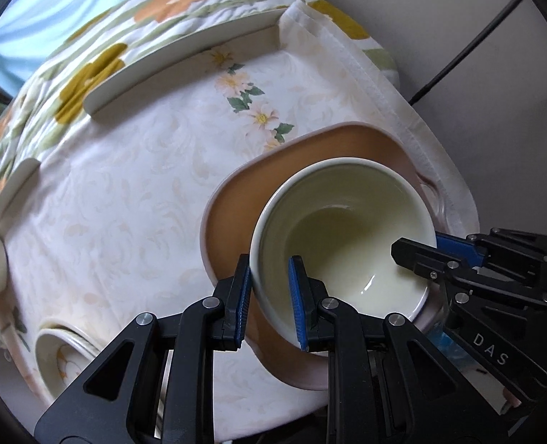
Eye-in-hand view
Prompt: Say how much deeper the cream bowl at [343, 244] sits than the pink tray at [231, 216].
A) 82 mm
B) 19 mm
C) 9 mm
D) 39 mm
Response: D

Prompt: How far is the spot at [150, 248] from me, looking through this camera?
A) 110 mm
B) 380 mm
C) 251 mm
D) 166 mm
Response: D

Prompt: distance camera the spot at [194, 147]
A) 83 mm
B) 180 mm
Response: B

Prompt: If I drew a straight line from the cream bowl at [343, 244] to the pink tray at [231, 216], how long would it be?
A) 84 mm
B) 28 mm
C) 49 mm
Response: A

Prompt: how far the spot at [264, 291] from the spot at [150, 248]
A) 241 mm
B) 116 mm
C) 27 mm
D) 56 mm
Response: B

